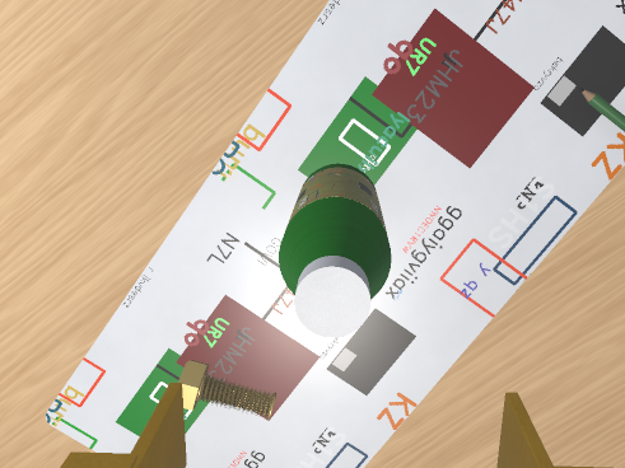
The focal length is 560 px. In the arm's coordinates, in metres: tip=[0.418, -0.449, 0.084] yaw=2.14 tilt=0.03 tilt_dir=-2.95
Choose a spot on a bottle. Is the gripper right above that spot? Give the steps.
Bottle: pixel (335, 249)
Going straight down, the gripper lands at: (343, 296)
Error right in the image: about -0.004 m
Error up in the image: about 0.012 m
Image right, in the arm's axes = (cos(yaw), sin(yaw)) = (cos(2.14), sin(2.14)) = (-0.539, 0.842)
Image up, in the arm's axes = (-sin(yaw), cos(yaw)) = (-0.842, -0.539)
Move = error right * image right + error up * image up = -0.004 * (-0.539, 0.842) + 0.012 * (-0.842, -0.539) = (-0.008, -0.010) m
Goal = tip + move = (0.418, -0.449) + (-0.008, -0.010) = (0.410, -0.459) m
Length of the move = sqrt((-0.008)^2 + (-0.010)^2) = 0.013 m
Lined up (within 0.02 m)? 0.013 < 0.02, so yes
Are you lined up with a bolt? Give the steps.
Bolt: pixel (220, 392)
Going straight down, the gripper lands at: (343, 296)
Error right in the image: about -0.084 m
Error up in the image: about -0.137 m
Image right, in the arm's axes = (cos(yaw), sin(yaw)) = (cos(2.14), sin(2.14)) = (-0.539, 0.842)
Image up, in the arm's axes = (-sin(yaw), cos(yaw)) = (-0.842, -0.539)
Move = error right * image right + error up * image up = -0.084 * (-0.539, 0.842) + (-0.137) * (-0.842, -0.539) = (0.161, 0.003) m
Goal = tip + move = (0.418, -0.449) + (0.161, 0.003) = (0.579, -0.446) m
Length of the move = sqrt(0.161^2 + 0.003^2) = 0.161 m
Lined up (within 0.02 m)? 0.161 >= 0.02, so no
